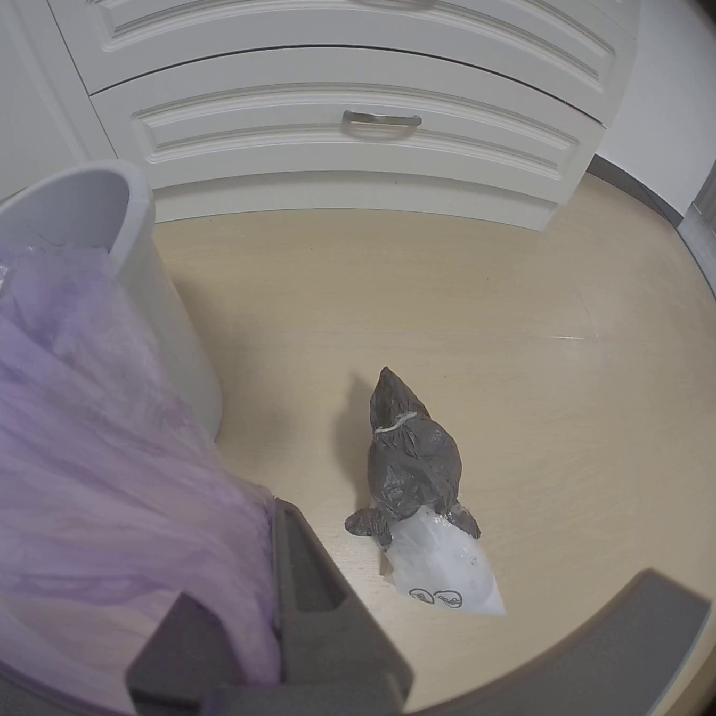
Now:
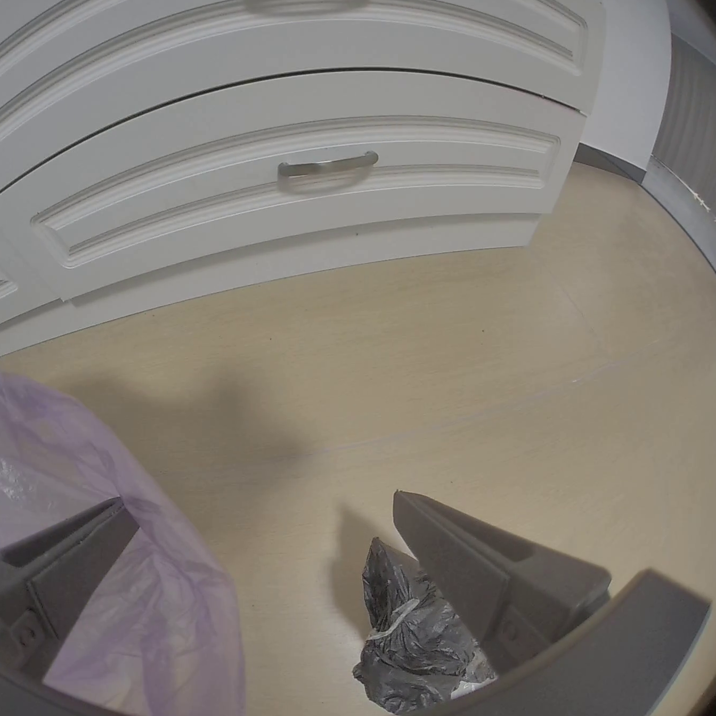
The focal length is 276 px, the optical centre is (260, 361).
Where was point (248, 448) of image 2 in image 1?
[282, 320]
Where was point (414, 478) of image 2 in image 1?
[412, 365]
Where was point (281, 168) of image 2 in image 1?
[346, 113]
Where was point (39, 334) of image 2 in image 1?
hidden
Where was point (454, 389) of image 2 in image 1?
[455, 312]
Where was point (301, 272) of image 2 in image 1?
[344, 206]
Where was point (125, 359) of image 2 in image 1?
[182, 249]
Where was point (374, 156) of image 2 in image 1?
[418, 120]
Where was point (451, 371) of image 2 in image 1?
[455, 299]
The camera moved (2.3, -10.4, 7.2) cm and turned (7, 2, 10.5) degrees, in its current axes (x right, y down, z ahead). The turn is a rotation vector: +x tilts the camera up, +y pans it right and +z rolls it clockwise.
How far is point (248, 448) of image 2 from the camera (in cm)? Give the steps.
In image 1: (282, 320)
Lens distortion: small
Without the rotation = (282, 320) rotated by (-7, -2, -10.5) degrees = (268, 351)
Shift in y = 351 - 448 = -97 px
Pixels from centre = 351 - 361 = -10 px
Depth = (focal length * move down - pixels from centre * move ahead) / shift = (276 * (-10.4) - (-10) * 7.2) / (-97) = (-2870.4 - (-72)) / (-97) = -2798.4 / (-97) = 28.8 cm
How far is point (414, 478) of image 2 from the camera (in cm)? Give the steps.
In image 1: (412, 365)
Lens distortion: too large to triangulate
Depth by eye: about 23.9 cm
